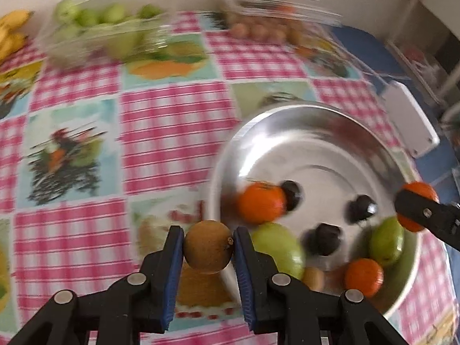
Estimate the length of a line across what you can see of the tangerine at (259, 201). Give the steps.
Real span ~ 4.0 cm
Endpoints: (237, 206), (285, 197)
Span in pixels = sqrt((285 - 237)**2 + (206 - 197)**2) = 49 px
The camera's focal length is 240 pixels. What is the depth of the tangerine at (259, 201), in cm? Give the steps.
Depth = focal length * real span / span in pixels = 240 * 4.0 / 49 = 19.6 cm
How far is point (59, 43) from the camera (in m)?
0.219
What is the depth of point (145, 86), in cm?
26.5
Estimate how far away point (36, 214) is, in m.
0.189
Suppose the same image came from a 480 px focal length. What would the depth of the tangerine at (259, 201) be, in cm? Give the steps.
Depth = focal length * real span / span in pixels = 480 * 4.0 / 49 = 39.2 cm
